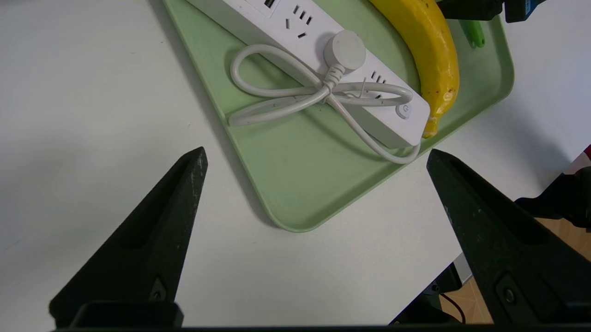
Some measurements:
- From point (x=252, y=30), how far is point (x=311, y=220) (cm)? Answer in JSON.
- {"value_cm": 15.9}
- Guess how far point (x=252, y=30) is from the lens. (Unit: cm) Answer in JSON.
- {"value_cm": 21.5}
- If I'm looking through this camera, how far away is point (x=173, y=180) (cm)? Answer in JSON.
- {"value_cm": 9.7}
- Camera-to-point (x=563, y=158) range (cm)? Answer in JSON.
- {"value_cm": 46.2}
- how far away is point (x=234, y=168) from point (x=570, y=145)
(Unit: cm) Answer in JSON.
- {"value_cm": 54.6}
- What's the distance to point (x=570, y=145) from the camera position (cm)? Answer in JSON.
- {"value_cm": 47.3}
